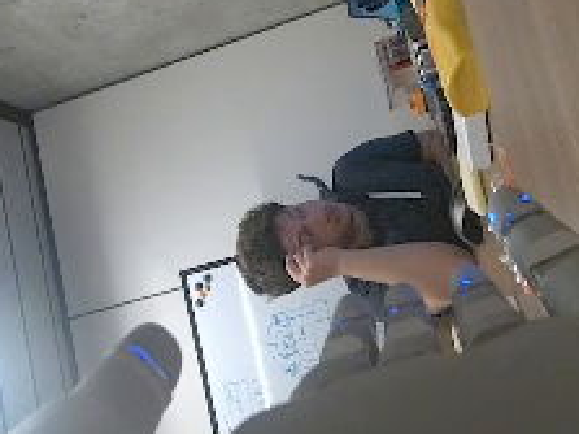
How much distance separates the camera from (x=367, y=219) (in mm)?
1409

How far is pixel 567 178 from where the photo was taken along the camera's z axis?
0.35m

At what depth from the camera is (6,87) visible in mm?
2266

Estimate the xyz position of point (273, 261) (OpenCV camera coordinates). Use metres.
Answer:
(-0.039, 0.092, 1.307)

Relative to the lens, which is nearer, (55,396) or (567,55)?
(567,55)

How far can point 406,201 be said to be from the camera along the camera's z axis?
1.41 metres

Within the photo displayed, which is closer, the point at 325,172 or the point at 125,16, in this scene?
the point at 125,16

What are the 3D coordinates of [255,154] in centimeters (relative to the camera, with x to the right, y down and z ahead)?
(-14.4, -23.5, 235.1)

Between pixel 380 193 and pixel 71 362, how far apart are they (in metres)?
1.61

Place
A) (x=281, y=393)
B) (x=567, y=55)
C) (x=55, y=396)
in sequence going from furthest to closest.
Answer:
(x=55, y=396), (x=281, y=393), (x=567, y=55)

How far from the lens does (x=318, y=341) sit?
1950 mm

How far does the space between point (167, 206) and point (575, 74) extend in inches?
86.60

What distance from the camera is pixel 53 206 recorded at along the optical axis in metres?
2.50

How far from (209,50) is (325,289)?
43.03 inches

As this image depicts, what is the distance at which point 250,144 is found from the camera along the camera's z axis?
7.734 feet

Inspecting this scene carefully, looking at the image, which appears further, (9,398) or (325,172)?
(325,172)

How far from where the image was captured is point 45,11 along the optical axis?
6.084 feet

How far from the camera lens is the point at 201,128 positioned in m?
2.40

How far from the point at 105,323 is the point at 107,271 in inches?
7.88

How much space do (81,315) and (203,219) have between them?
651 millimetres

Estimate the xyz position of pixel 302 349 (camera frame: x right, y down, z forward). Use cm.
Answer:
(3.9, 41.3, 195.8)

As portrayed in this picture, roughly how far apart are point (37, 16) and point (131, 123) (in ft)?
2.14

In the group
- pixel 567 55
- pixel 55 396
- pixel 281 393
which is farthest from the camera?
pixel 55 396
